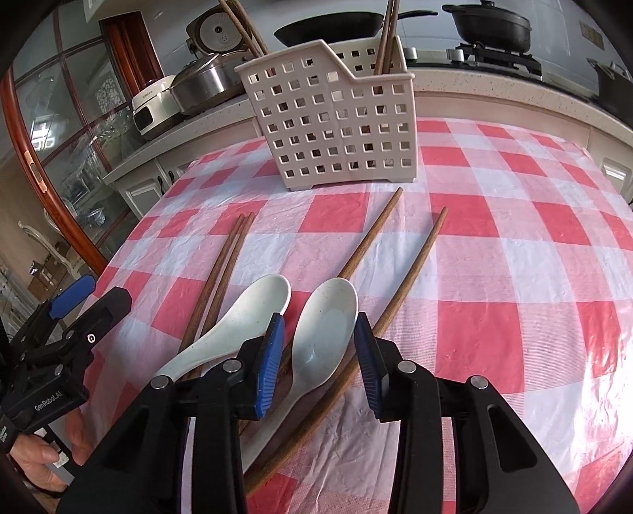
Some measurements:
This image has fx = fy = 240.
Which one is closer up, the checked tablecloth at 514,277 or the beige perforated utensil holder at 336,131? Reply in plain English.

Should be the checked tablecloth.

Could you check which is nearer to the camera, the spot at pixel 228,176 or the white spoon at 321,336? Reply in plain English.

It's the white spoon at 321,336.

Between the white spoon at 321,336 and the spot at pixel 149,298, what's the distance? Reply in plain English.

roughly 19.5 centimeters

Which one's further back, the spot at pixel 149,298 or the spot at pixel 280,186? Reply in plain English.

The spot at pixel 280,186 is further.

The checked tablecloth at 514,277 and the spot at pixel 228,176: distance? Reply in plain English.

I get 38.7 centimeters.

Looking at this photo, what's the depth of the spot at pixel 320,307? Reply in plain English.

The camera is 12.8 centimeters from the spot at pixel 320,307.

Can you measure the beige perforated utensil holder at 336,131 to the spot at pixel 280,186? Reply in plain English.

I get 10.7 centimeters.

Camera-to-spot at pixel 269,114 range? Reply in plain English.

Estimated at 19.7 centimeters.

